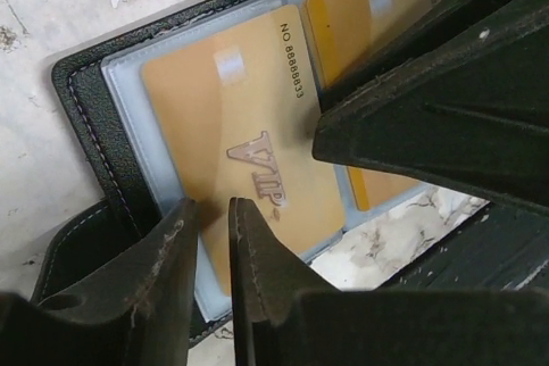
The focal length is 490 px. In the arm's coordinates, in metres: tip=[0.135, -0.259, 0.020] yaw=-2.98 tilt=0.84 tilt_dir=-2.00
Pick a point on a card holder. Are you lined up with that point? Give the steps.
Card holder: at (82, 113)
Where the gripper would land, going straight down: (207, 204)
Gap right in the picture: about -0.035 m
Gap up in the picture: about 0.031 m
Picture right, in the arm's axes = (cos(yaw), sin(yaw)) = (cos(-2.98), sin(-2.98)) = (-0.987, -0.161)
Picture up, in the arm's axes = (-sin(yaw), cos(yaw)) = (0.161, -0.987)
Move = gap right * picture right + gap up * picture up = -0.035 * (-0.987, -0.161) + 0.031 * (0.161, -0.987) = (0.040, -0.025) m
Goal = tip + move = (0.135, -0.259) + (0.040, -0.025) = (0.175, -0.284) m
Distance to move = sqrt(0.040^2 + (-0.025)^2) = 0.047 m
Lined up (within 0.02 m)? 0.047 >= 0.02, so no
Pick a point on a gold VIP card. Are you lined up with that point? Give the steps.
Gold VIP card: at (241, 118)
Where the gripper would land, going straight down: (207, 204)
Gap right in the picture: about 0.011 m
Gap up in the picture: about 0.026 m
Picture right, in the arm's axes = (cos(yaw), sin(yaw)) = (cos(-2.98), sin(-2.98)) = (-0.987, -0.161)
Picture up, in the arm's axes = (-sin(yaw), cos(yaw)) = (0.161, -0.987)
Move = gap right * picture right + gap up * picture up = 0.011 * (-0.987, -0.161) + 0.026 * (0.161, -0.987) = (-0.007, -0.027) m
Goal = tip + move = (0.135, -0.259) + (-0.007, -0.027) = (0.128, -0.286) m
Distance to move = sqrt((-0.007)^2 + (-0.027)^2) = 0.028 m
Lined up (within 0.02 m)? 0.028 >= 0.02, so no
